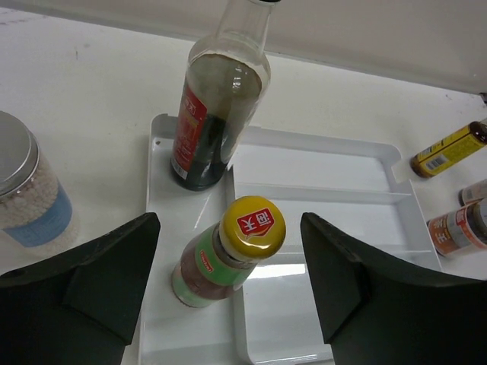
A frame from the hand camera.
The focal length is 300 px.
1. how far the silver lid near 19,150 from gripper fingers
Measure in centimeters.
About 13.2 centimeters
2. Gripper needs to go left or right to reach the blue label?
Left
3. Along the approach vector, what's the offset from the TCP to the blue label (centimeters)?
About 3.7 centimeters
